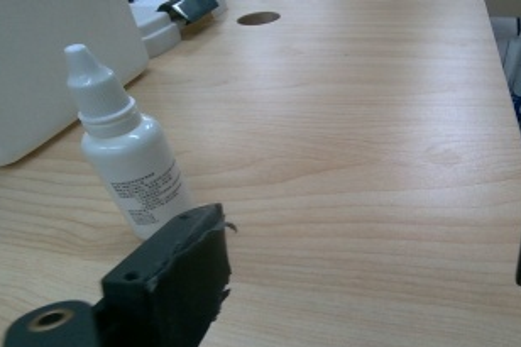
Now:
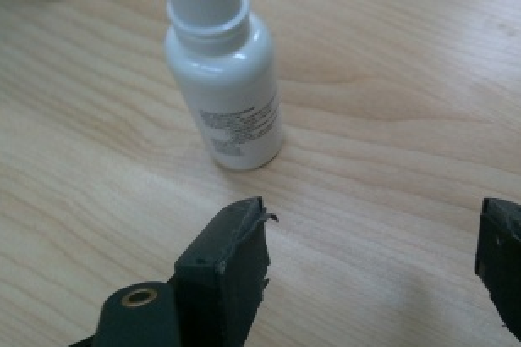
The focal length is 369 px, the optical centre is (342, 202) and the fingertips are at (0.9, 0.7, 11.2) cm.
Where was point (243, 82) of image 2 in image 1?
[139, 152]
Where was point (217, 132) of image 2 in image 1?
[130, 202]
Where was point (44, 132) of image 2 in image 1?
out of view
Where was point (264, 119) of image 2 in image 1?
[167, 185]
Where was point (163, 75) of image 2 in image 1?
[100, 194]
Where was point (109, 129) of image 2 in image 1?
[51, 239]
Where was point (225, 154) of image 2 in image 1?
[144, 225]
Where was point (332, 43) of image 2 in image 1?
[234, 146]
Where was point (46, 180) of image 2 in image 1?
out of view
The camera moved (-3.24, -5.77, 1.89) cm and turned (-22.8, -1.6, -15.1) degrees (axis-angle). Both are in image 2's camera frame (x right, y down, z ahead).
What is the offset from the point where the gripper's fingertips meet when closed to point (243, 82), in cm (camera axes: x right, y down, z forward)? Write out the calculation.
Match in image 1: (139, 152)
Lens distortion: small
With the camera's turn undone = (139, 152) rotated by (22.8, 1.6, 15.1) degrees = (161, -75)
Shift in y = -75 - 82 = -157 px
Pixels from centre = -75 - 202 = -277 px
Depth = (focal length * move down - pixels from centre * move ahead) / shift = (369 * (-5.77) - (-277) * 1.89) / (-157) = (-2129.13 - (-523.53)) / (-157) = -1605.6 / (-157) = 10.2 cm
Right of the camera = (x - centre x) * depth / focal length = (243 - 342) * 10.2 / 369 = -2.7 cm
Down from the camera = (y - centre y) * depth / focal length = (82 - 202) * 10.2 / 369 = -3.3 cm
Offset = (right, down, depth) - fingertips = (-2.7, -3.3, 10.2) - (0.9, 0.7, 11.2) = (-3.6, -4.0, -1.0) cm
Between the fingers? no
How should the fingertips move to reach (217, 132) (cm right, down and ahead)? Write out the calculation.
Match in image 1: (130, 202)
Lens distortion: small
With the camera's turn undone = (130, 202) rotated by (22.8, 1.6, 15.1) degrees = (148, -13)
Shift in y = -13 - 132 = -145 px
Pixels from centre = -13 - 202 = -215 px
Depth = (focal length * move down - pixels from centre * move ahead) / shift = (369 * (-5.77) - (-215) * 1.89) / (-145) = (-2129.13 - (-406.35)) / (-145) = -1722.78 / (-145) = 11.9 cm
Right of the camera = (x - centre x) * depth / focal length = (217 - 342) * 11.9 / 369 = -4.0 cm
Down from the camera = (y - centre y) * depth / focal length = (132 - 202) * 11.9 / 369 = -2.3 cm
Offset = (right, down, depth) - fingertips = (-4.0, -2.3, 11.9) - (0.9, 0.7, 11.2) = (-4.9, -3.0, 0.7) cm
Between the fingers? no
